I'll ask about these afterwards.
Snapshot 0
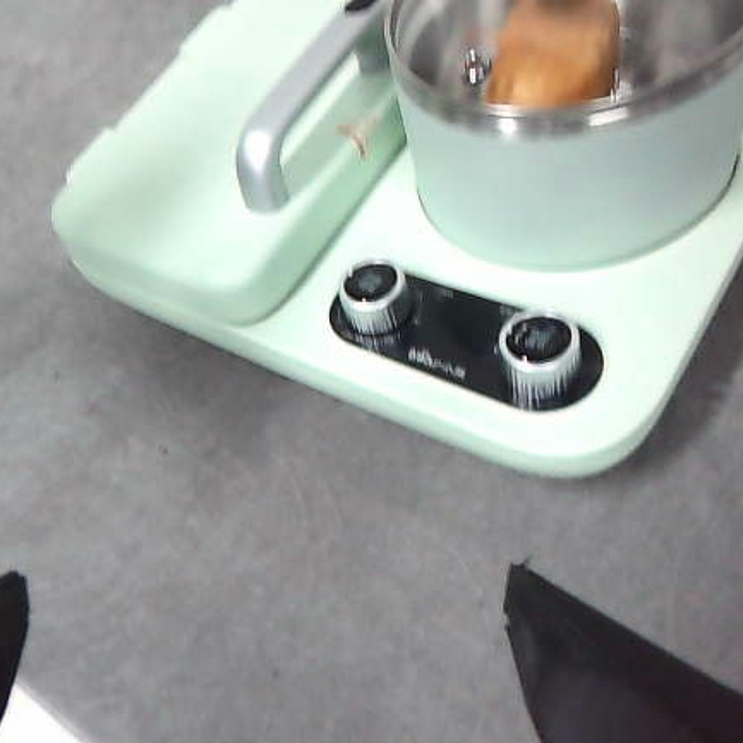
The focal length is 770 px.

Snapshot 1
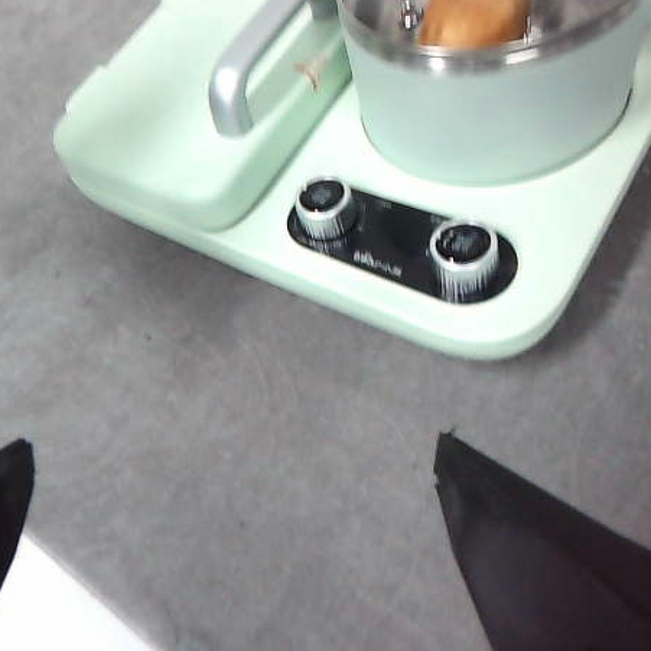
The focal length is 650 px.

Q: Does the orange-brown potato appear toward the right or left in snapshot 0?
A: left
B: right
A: B
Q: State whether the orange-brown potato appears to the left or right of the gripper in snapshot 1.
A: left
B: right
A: B
